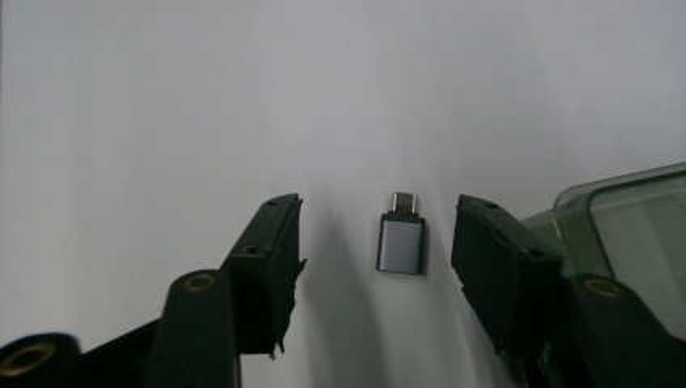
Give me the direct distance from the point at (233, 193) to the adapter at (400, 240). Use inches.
2.4

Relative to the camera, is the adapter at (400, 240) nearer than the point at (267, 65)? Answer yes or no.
yes

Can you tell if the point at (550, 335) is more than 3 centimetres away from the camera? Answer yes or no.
yes

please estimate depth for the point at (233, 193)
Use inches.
4.9

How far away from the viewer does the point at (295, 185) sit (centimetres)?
12.4

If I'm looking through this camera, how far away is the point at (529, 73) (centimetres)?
13.2

